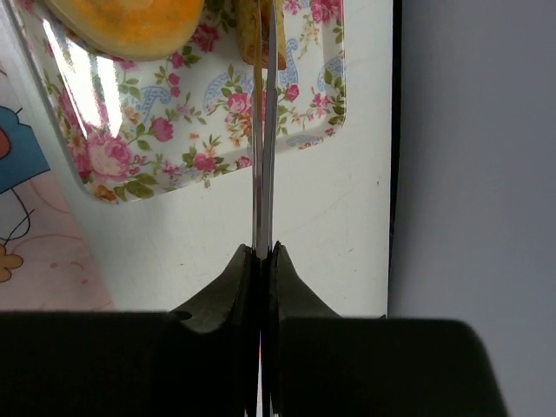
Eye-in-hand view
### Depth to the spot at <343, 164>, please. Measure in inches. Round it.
13 in

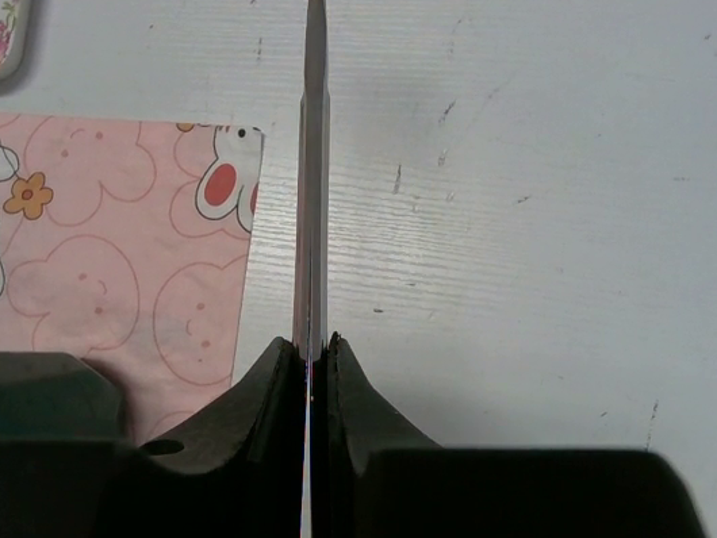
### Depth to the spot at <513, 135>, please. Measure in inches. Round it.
11 in

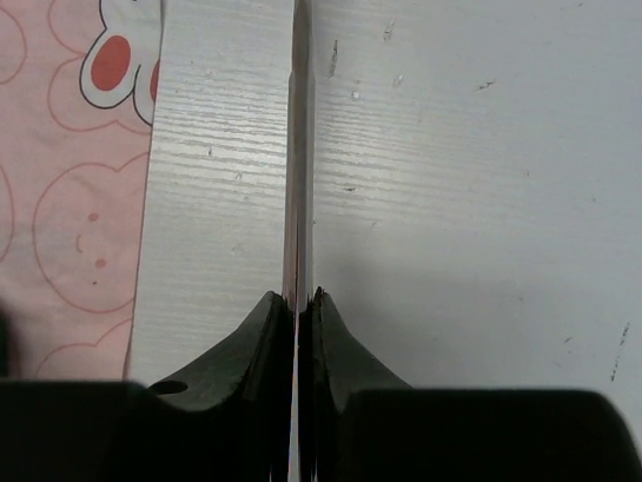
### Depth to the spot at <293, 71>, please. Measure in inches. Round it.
8 in

